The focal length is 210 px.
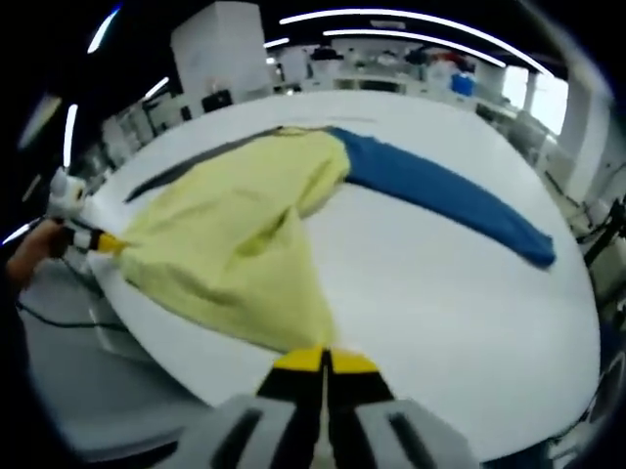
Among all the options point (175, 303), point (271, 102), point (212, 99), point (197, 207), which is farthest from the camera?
point (212, 99)

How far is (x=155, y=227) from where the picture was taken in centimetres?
21.7

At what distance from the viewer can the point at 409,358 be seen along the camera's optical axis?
11.9cm

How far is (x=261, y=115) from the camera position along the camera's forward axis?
1.908ft

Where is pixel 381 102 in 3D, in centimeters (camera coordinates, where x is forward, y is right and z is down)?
(58.3, 22.6, -56.3)

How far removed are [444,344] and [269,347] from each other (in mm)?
125

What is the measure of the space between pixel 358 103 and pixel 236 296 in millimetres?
733

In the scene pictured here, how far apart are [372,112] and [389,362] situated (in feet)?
1.965

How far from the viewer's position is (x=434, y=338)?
12.3 cm

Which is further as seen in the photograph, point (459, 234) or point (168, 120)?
point (168, 120)

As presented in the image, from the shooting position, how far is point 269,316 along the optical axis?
0.128 metres

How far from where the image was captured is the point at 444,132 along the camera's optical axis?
0.371 metres

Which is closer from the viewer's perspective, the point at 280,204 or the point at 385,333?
the point at 385,333

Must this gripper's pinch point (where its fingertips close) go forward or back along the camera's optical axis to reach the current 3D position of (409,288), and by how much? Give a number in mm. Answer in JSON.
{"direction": "forward", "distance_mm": 23}

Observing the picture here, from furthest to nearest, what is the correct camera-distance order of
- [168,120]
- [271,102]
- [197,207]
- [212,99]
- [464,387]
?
[168,120]
[212,99]
[271,102]
[197,207]
[464,387]

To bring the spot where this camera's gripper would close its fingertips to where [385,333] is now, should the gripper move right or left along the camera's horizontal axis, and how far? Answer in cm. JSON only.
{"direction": "right", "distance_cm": 3.5}

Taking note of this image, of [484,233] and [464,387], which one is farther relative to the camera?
[484,233]

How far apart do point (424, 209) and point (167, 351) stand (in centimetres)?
29.8

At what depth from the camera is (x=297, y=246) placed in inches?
6.32

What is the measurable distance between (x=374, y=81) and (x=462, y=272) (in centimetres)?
348.4

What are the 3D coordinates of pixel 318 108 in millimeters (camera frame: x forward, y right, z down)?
(538, -8, -464)

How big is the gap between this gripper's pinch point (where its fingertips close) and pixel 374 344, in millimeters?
26

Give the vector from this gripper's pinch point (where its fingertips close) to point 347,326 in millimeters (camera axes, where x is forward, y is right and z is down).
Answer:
(12, 8, -3)

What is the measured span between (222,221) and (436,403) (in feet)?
0.818

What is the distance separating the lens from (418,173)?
248 millimetres

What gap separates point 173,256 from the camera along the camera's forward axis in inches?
6.85

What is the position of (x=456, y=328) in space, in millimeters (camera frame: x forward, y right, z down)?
(124, 103, 57)
